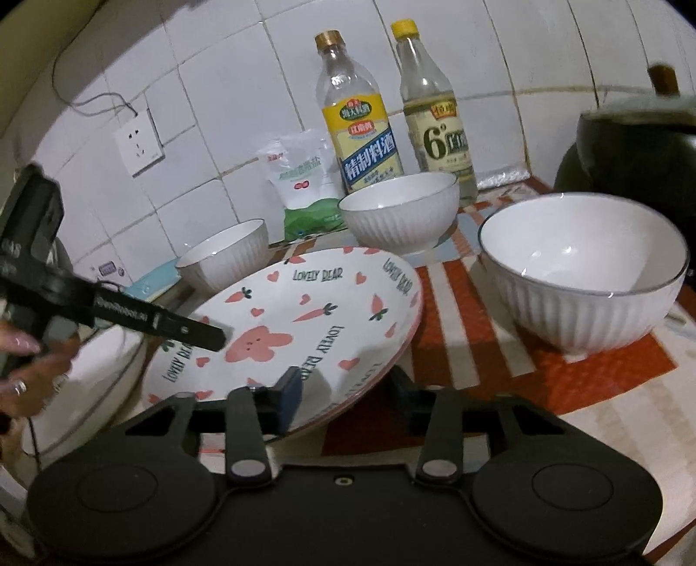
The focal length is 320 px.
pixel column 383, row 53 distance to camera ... 13 inches
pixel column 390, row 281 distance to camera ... 8 inches
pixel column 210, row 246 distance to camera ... 16 inches
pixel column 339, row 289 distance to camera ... 10 inches
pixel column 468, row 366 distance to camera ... 6 inches
